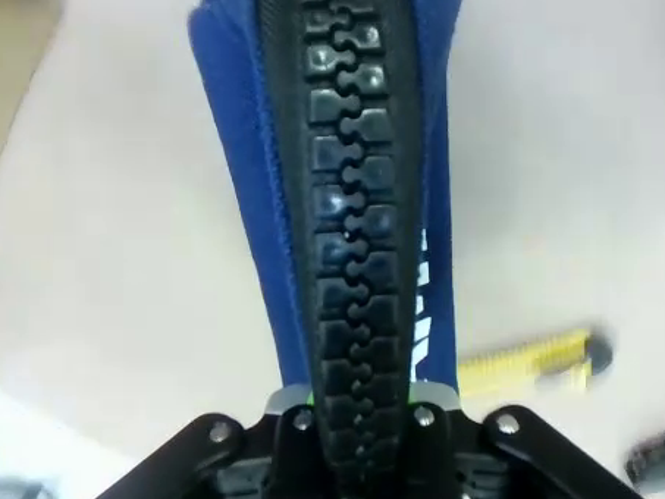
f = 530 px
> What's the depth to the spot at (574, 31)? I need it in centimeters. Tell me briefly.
The camera is 20.9 cm from the spot at (574, 31).
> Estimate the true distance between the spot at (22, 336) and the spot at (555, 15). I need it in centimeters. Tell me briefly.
It's about 35.0 cm.
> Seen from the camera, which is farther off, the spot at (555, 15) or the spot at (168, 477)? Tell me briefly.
The spot at (555, 15) is deeper.
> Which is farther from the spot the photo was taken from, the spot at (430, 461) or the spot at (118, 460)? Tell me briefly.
The spot at (118, 460) is more distant.
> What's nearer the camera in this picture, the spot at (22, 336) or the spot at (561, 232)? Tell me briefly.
Pretty sure it's the spot at (561, 232).
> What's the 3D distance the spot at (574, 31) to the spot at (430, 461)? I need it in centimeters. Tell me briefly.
It's about 20.3 cm.
